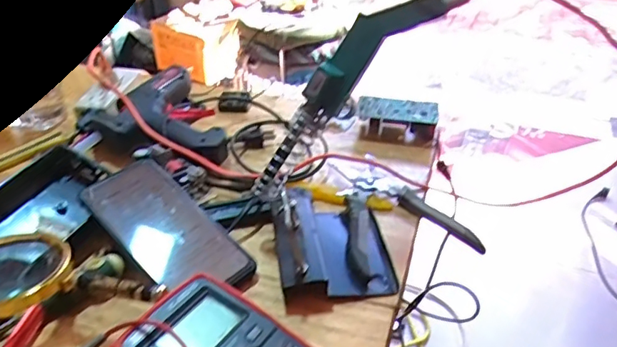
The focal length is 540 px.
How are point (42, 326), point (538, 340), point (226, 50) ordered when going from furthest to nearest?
point (226, 50) > point (538, 340) > point (42, 326)

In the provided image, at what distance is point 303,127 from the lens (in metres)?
0.443

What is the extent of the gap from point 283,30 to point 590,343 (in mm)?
948

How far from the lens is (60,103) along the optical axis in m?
0.663

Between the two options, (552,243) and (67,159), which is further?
(552,243)

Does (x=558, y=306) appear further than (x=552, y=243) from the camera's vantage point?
No

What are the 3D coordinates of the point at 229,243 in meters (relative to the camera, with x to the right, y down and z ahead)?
(-0.068, 0.061, 0.464)

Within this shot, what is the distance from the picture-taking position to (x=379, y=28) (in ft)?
1.396

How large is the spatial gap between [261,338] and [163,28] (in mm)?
1296

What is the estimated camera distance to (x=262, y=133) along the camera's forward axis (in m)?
0.625

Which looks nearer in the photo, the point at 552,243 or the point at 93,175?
the point at 93,175

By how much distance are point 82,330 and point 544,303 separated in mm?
990

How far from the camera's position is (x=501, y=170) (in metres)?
1.624

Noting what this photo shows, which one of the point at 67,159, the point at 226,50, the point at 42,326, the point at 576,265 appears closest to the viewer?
the point at 42,326

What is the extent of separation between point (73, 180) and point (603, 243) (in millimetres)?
1258

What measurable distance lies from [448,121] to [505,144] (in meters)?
0.209

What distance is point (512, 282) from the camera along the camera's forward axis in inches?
45.45

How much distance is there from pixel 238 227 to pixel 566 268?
0.999 meters

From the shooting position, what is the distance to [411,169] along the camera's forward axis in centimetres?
60.8

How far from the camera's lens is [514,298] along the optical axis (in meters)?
1.126

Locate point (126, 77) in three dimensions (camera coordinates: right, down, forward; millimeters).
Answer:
(-241, -127, 709)

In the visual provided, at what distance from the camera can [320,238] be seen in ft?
1.605

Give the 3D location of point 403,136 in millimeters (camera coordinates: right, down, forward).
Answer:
(115, -45, 647)
